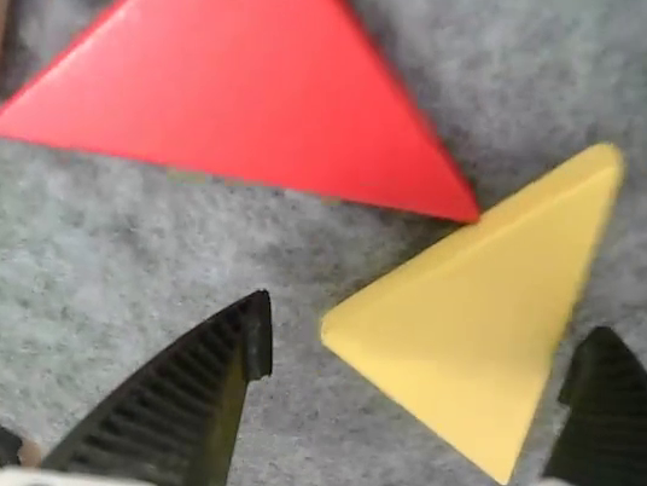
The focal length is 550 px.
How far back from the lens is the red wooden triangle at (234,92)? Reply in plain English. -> 9.6 cm from the camera.
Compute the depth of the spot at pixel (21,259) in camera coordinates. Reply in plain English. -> It's 13.4 cm away.
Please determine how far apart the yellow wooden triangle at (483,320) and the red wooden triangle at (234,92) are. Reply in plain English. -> Around 6.9 cm.
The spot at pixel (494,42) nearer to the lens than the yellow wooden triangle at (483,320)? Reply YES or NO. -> YES
